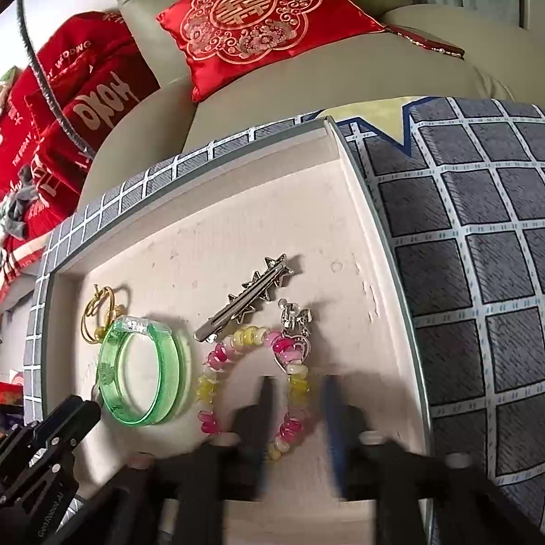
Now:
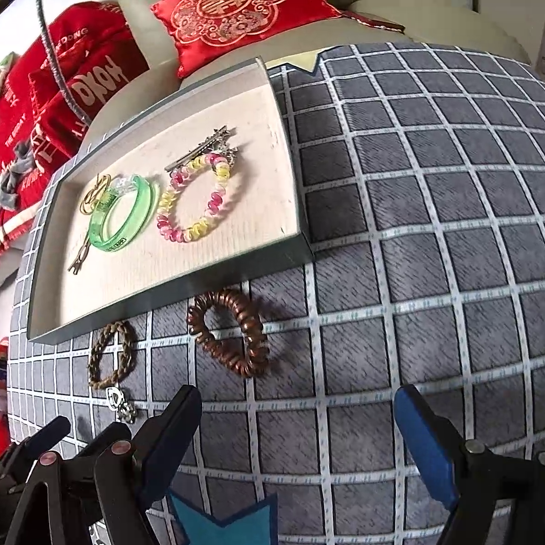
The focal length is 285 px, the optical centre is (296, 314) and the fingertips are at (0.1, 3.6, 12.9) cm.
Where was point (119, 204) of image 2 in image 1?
[133, 345]
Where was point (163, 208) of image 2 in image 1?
[204, 400]
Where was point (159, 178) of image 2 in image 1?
[186, 327]
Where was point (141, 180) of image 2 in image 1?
[159, 331]
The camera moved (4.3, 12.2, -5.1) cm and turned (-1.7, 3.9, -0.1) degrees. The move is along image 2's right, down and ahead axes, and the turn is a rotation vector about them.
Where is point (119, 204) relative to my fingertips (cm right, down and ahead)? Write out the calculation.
Match in image 1: (133, 345)
Lens distortion: too large to triangulate
Depth by eye ≈ 21.8 cm
Right of the camera ≈ -16.9 cm
Down from the camera ≈ -10.5 cm
Offset = (right, down, depth) − fingertips = (-16.9, -10.5, 21.8) − (0.1, 3.6, 12.9) = (-17.0, -14.1, 8.9) cm
If I closed now, would that point be between the fingertips? no
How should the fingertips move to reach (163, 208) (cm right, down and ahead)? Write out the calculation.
Match in image 1: (204, 400)
Lens distortion: too large to triangulate
Depth by eye ≈ 19.0 cm
Right of the camera ≈ -10.2 cm
Down from the camera ≈ -8.1 cm
Offset = (right, down, depth) − fingertips = (-10.2, -8.1, 19.0) − (0.1, 3.6, 12.9) = (-10.3, -11.7, 6.1) cm
If I closed now, would that point be between the fingertips? no
